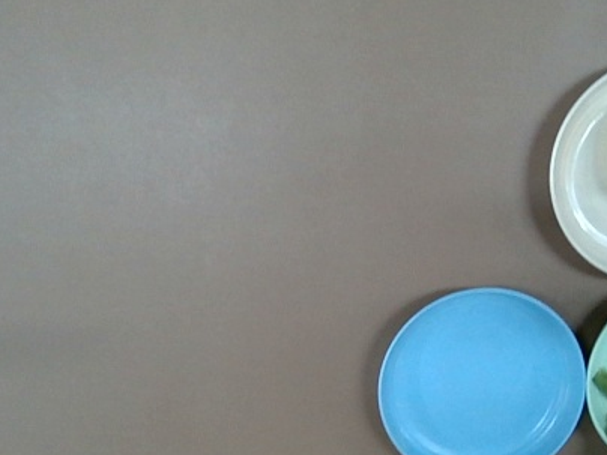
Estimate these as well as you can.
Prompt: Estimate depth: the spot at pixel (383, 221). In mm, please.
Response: Depth: 544 millimetres.

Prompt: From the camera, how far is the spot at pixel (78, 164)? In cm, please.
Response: Its depth is about 56.1 centimetres.

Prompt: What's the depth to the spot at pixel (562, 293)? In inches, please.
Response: The camera is 21.2 inches from the spot at pixel (562, 293).

